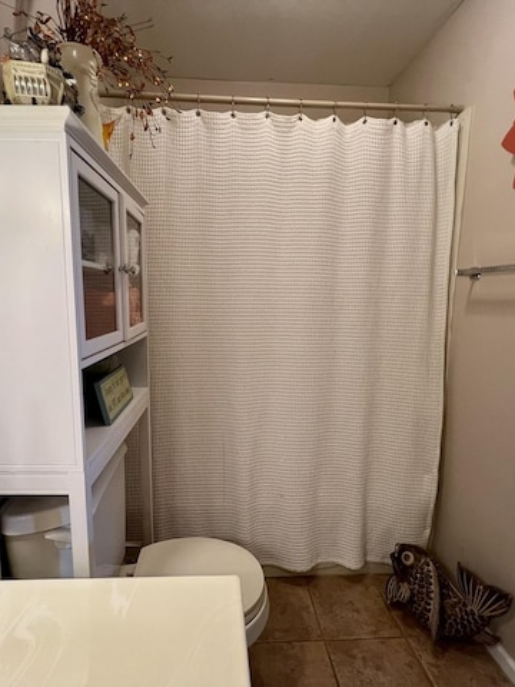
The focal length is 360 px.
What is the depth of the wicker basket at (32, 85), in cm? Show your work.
Endpoints: (3, 82), (64, 82)
Actual size ≈ 11.0 cm
Apparent size = 64 − 3 = 61 px
Depth = focal length × actual size ÷ apparent size = 360 × 11.0 ÷ 61 = 64.9 cm
